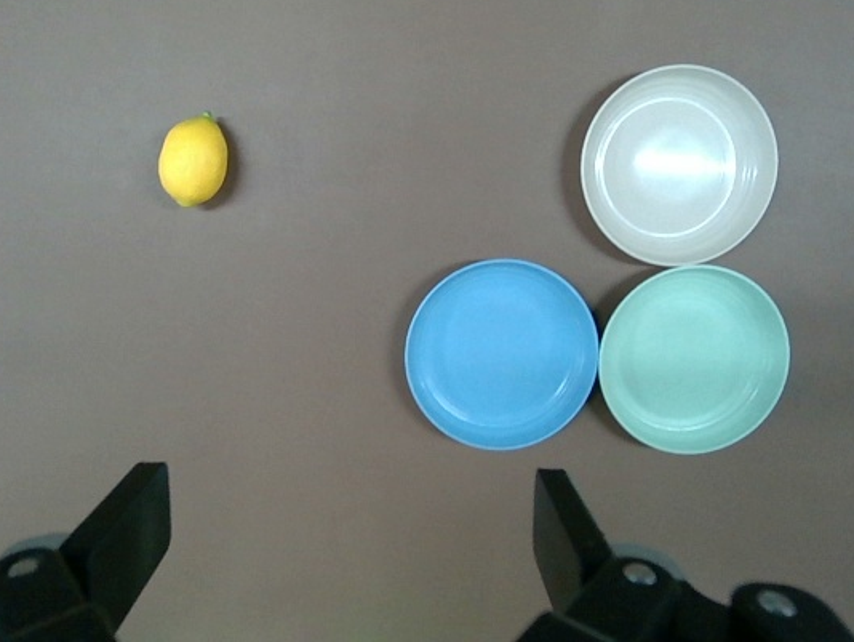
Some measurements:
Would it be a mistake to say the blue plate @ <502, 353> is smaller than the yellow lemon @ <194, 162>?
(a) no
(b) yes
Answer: (b)
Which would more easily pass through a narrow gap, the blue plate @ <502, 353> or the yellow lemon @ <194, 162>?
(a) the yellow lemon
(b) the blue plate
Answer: (a)
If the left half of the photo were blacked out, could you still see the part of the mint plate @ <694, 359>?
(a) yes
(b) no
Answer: (a)
